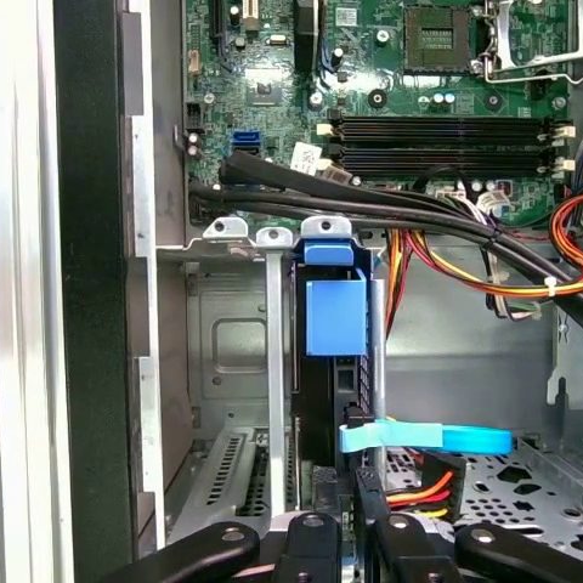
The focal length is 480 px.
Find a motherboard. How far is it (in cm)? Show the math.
Pixel: (368, 88)
Opposite edges: (185, 79), (564, 120)
Apparent size = √((564 − 185)² + (120 − 79)²) = 381 px
Physical size ≈ 24.2 cm
Depth = focal length × physical size ÷ apparent size = 480 × 24.2 ÷ 381 = 30.5 cm
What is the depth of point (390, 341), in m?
0.328
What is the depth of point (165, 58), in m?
0.261
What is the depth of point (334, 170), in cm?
24.0
